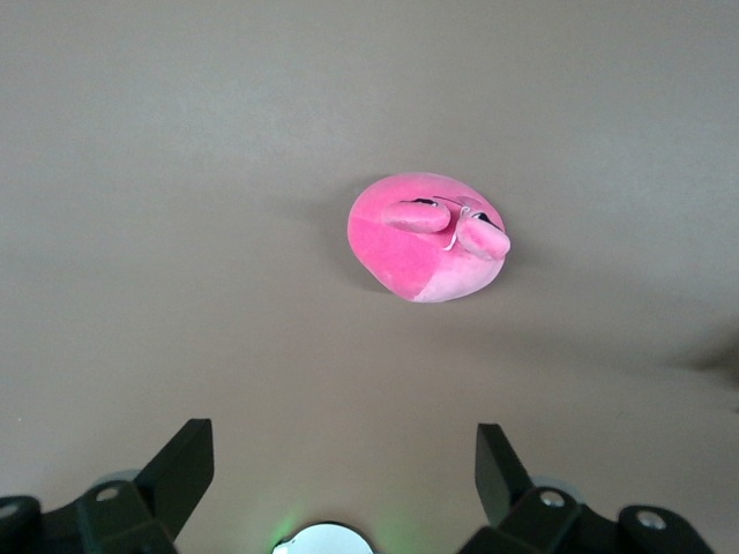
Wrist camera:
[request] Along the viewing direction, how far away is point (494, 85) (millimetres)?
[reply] About 555 millimetres.
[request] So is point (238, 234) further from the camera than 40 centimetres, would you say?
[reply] Yes.
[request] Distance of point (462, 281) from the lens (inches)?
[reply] About 19.0 inches.
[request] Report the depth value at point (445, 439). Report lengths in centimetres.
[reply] About 64.7 centimetres.
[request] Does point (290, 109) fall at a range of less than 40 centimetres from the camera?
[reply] No.
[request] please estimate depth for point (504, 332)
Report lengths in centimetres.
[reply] About 61.3 centimetres.
